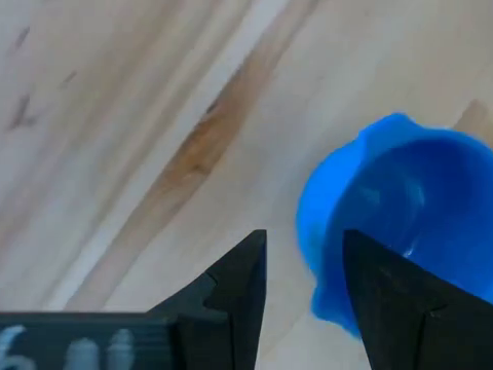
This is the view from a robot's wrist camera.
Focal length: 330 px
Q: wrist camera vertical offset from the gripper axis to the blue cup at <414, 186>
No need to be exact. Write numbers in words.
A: eight millimetres up
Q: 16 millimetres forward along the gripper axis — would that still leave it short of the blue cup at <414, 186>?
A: yep
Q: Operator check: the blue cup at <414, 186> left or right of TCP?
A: right
